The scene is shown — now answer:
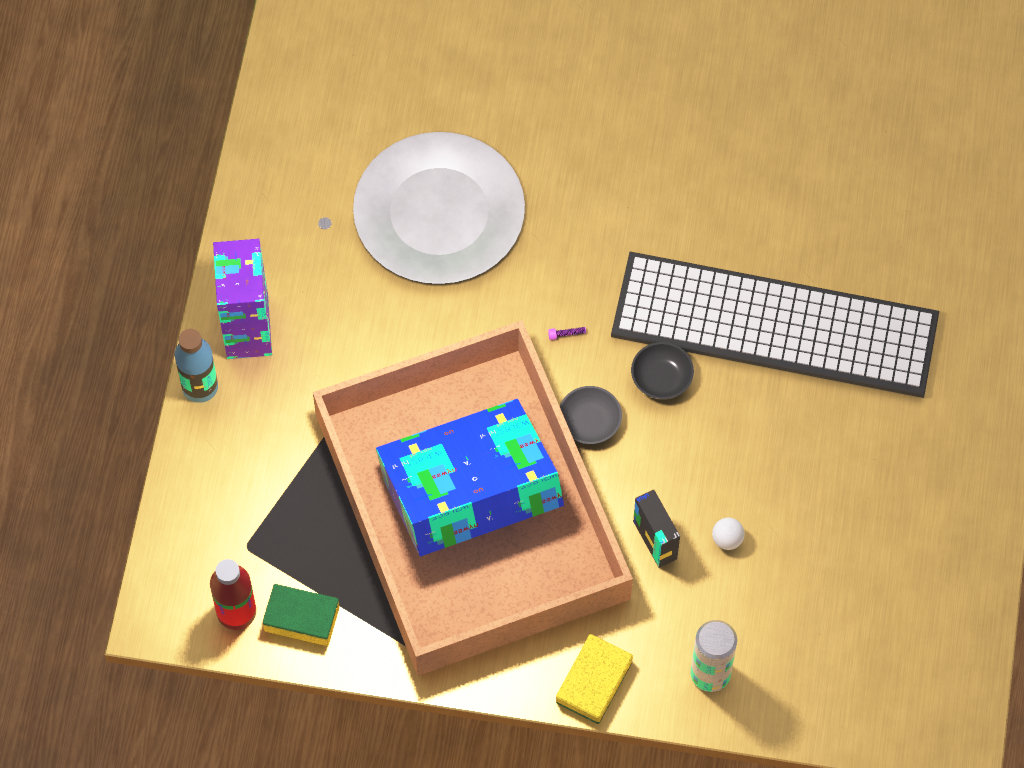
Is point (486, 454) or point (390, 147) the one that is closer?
point (486, 454)

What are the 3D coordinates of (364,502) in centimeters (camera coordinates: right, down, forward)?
(-19.7, 15.9, 421.5)

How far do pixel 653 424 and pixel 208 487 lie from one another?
606 mm

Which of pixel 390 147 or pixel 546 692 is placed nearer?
pixel 546 692

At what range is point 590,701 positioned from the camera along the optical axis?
407.4 centimetres

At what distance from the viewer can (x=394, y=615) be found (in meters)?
4.143

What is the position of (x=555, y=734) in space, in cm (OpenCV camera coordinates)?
(6.8, 54.7, 492.0)

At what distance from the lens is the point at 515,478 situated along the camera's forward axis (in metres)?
4.105

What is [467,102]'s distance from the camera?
447.5 centimetres

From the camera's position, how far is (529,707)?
13.444 feet

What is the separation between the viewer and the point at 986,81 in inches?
176.79

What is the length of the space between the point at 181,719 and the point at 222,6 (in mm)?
1300

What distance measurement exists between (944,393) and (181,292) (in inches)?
58.87

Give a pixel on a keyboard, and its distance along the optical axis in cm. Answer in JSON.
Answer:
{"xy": [776, 324], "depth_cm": 431.1}

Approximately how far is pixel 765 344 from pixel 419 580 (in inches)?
22.81

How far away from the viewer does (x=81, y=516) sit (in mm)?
5073

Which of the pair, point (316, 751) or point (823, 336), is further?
point (316, 751)

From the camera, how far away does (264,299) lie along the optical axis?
4192 mm

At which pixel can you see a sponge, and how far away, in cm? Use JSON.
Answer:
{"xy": [301, 614], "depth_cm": 411.6}
